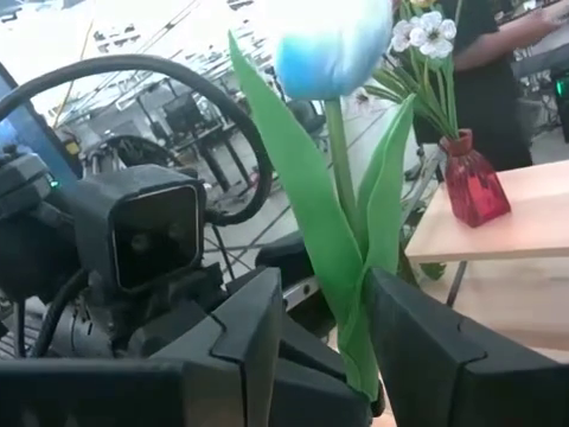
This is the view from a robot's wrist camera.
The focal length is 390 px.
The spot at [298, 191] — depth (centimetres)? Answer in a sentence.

The spot at [298, 191] appears at a camera distance of 10.0 cm.

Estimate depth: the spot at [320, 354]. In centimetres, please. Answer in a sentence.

The camera is separated from the spot at [320, 354] by 13.3 cm.

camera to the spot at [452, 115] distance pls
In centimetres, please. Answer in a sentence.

The spot at [452, 115] has a depth from the camera of 44.4 cm.

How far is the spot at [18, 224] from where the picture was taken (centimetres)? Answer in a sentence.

The distance between the lens and the spot at [18, 224] is 18.9 cm.

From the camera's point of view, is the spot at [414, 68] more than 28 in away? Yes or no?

No.

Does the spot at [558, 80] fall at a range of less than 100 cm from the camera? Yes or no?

No.

